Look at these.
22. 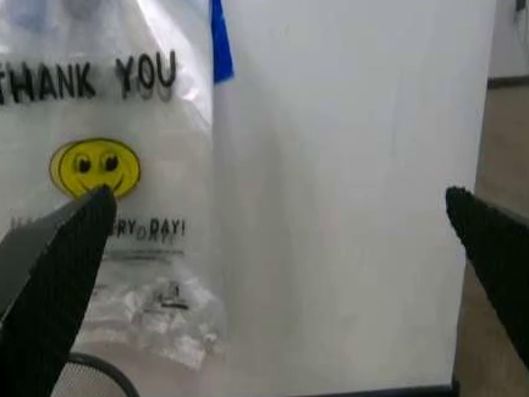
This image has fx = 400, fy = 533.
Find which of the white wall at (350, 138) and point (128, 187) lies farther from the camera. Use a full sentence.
Comparing the white wall at (350, 138) with point (128, 187), the object at greater depth is the white wall at (350, 138).
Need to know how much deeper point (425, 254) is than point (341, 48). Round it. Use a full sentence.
Along the depth axis, point (425, 254) lies beyond point (341, 48) by 9 cm.
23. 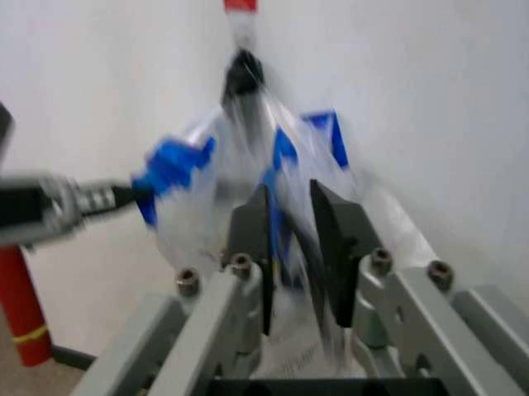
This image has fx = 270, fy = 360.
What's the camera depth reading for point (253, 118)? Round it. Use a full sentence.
Point (253, 118) sits 42 cm from the camera.
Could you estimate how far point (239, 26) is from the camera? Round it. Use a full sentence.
The photo places point (239, 26) at a depth of 44 cm.
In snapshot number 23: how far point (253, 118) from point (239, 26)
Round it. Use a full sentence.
As the crow flies, point (253, 118) to point (239, 26) is 12 cm.
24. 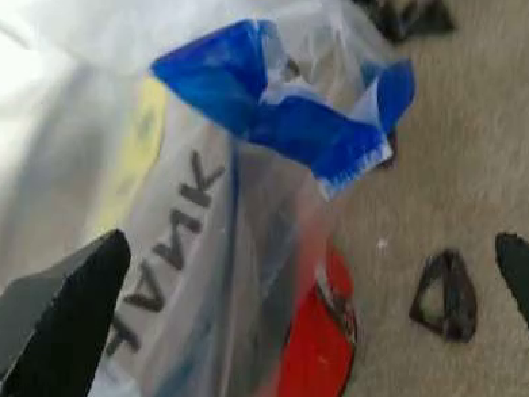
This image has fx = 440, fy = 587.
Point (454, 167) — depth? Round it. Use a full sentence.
From the lens, point (454, 167) is about 44 cm away.
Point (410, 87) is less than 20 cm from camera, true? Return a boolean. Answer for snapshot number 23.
False
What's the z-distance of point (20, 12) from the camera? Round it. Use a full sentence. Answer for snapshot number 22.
The estimated depth of point (20, 12) from the camera is 44 cm.
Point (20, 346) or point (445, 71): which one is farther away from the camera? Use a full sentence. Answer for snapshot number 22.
Of point (20, 346) and point (445, 71), the camera is farther from point (445, 71).
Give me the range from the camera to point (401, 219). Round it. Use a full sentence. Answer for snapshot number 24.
From where the picture was taken, point (401, 219) is about 45 cm away.
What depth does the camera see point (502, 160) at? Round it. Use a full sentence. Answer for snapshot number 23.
The range from the camera to point (502, 160) is 37 cm.
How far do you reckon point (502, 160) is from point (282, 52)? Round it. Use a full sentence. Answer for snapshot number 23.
The direct distance between point (502, 160) and point (282, 52) works out to 34 cm.
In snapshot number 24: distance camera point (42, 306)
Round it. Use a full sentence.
The distance from the camera to point (42, 306) is 8 cm.
